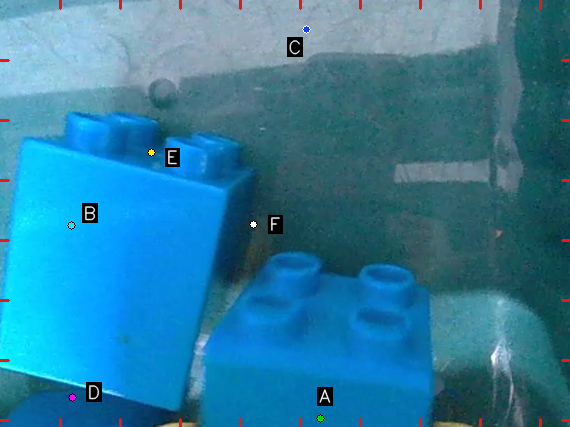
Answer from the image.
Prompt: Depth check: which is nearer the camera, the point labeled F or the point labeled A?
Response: point labeled A

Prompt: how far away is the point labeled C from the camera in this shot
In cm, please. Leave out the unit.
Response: 10.7

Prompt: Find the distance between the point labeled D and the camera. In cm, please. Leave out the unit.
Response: 12.0

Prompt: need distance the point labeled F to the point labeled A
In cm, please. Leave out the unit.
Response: 5.1

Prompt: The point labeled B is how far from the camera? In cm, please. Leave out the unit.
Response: 8.4

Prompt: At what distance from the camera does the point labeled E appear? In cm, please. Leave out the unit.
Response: 9.3

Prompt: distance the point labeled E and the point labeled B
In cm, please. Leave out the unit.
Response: 1.8

